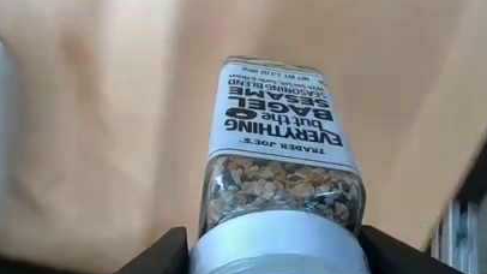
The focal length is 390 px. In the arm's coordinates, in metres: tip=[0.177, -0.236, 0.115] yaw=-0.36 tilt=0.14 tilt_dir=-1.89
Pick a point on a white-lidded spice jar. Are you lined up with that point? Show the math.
White-lidded spice jar: pixel (278, 165)
Spot straight below the gripper: (267, 247)
Gap right in the image: about 0.002 m
Gap up in the image: about 0.026 m
Image right, in the arm's axes = (cos(yaw), sin(yaw)) = (cos(-0.36), sin(-0.36)) = (0.936, -0.352)
Image up, in the arm's axes = (-sin(yaw), cos(yaw)) = (0.352, 0.936)
Move = gap right * image right + gap up * image up = 0.002 * (0.936, -0.352) + 0.026 * (0.352, 0.936) = (0.011, 0.024) m
Goal = tip + move = (0.177, -0.236) + (0.011, 0.024) = (0.188, -0.212) m
Length of the move = sqrt(0.011^2 + 0.024^2) = 0.026 m
Lined up (within 0.02 m)? 0.026 >= 0.02, so no
